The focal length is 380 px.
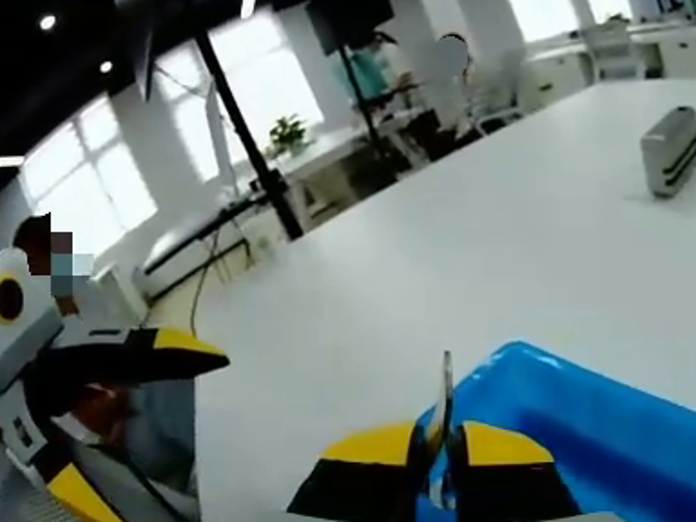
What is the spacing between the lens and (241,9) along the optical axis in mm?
3415

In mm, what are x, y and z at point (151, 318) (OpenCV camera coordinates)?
(-2107, 611, 3662)

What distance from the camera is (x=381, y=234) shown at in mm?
542

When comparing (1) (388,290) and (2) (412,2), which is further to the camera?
(2) (412,2)

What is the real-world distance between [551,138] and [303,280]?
48.2cm

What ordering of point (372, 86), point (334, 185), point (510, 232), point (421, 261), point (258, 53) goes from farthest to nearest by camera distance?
point (258, 53), point (334, 185), point (372, 86), point (421, 261), point (510, 232)

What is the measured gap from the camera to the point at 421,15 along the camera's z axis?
151.78 inches

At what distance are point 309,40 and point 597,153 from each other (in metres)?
4.177

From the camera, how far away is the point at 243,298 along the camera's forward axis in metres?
0.578

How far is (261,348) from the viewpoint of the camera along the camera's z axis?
41.2 cm

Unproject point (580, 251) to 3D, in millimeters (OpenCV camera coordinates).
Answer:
(200, -7, 288)

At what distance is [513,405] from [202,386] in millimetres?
341

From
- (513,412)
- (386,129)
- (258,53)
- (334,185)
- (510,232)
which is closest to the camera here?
(513,412)

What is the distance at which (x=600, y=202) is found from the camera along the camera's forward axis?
336 mm

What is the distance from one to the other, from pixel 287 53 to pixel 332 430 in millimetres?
4330

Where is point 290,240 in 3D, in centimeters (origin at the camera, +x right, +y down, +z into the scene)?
(-13.4, -4.7, 88.7)

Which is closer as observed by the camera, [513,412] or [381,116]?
[513,412]

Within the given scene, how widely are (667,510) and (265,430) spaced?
0.278 m

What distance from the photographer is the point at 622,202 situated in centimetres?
31.3

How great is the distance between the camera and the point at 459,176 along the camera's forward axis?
2.027 ft

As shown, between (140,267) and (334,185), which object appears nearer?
(334,185)

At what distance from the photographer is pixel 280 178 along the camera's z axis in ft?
2.895

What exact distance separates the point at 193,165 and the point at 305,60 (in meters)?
1.674
